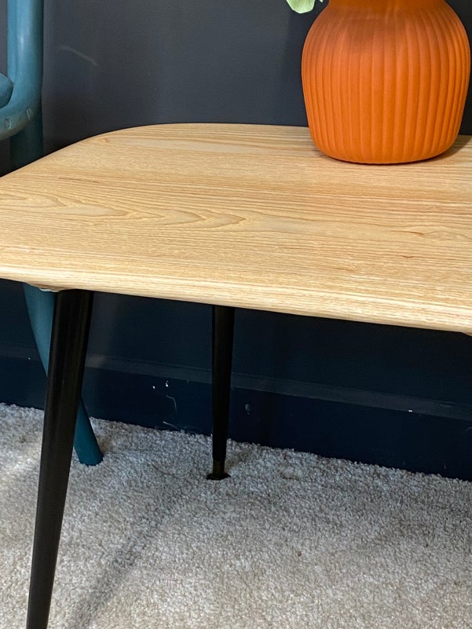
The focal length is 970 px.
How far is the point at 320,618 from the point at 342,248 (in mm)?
482

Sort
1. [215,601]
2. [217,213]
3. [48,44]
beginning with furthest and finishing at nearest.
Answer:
1. [48,44]
2. [215,601]
3. [217,213]

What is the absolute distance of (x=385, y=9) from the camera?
86 cm

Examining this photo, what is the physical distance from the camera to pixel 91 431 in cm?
131

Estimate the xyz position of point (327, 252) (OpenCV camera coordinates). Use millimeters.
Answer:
(65, -44, 693)

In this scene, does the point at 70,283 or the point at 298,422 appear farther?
the point at 298,422

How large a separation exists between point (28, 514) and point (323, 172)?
1.93 feet

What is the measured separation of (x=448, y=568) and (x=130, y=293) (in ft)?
2.00

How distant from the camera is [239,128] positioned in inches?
42.3

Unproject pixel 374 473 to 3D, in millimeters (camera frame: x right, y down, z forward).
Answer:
(183, 211, 1277)

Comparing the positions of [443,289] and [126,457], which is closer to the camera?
[443,289]

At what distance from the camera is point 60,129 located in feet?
4.39

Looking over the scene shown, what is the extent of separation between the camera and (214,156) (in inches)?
37.6

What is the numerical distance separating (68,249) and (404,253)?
0.80ft

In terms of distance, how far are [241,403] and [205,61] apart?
458 millimetres

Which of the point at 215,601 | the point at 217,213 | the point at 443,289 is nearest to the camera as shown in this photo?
the point at 443,289

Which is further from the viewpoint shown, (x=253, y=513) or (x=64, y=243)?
(x=253, y=513)

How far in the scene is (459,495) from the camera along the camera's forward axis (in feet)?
4.01

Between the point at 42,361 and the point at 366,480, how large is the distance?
472mm

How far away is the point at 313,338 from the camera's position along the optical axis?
1291 millimetres

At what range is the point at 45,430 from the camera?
825 mm

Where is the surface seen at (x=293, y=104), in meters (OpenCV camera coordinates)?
(0.07, -0.26, 1.22)

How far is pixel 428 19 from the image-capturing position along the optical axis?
86 cm
